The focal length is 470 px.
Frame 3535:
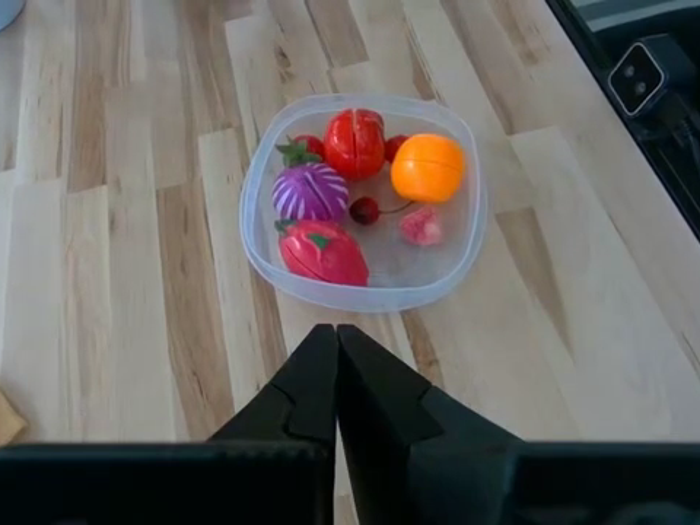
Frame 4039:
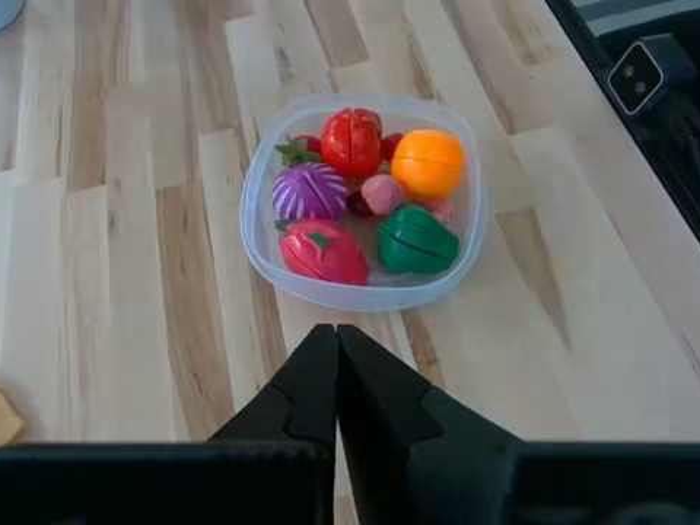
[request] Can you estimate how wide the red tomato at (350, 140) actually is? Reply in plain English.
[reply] To fit around the red tomato at (350, 140), the fingers should spread 0.047 meters.
